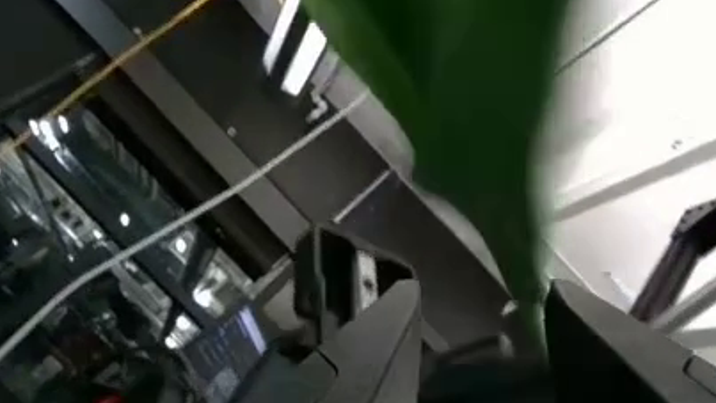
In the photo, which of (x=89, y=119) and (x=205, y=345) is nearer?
(x=205, y=345)

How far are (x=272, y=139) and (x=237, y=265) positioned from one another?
742mm

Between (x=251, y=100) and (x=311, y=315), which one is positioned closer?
(x=311, y=315)

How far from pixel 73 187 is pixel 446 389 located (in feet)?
10.62

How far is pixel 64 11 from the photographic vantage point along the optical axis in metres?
3.04

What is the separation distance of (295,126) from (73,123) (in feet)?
3.69

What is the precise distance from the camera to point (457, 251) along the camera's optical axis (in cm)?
363.2

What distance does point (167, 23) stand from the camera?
3170 mm

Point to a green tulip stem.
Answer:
(457,77)

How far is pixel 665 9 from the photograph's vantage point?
2.40 metres

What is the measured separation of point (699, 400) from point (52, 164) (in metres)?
3.36

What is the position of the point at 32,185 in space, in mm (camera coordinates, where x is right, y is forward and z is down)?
(-1624, 3062, -79)

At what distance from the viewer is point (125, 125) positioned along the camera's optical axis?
3.06 metres

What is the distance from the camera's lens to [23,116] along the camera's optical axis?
9.654ft

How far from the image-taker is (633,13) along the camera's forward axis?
2.51 m

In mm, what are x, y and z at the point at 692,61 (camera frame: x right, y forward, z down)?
(1521, 2470, -641)

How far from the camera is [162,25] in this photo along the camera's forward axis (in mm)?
3160

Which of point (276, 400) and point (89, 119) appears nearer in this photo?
point (276, 400)
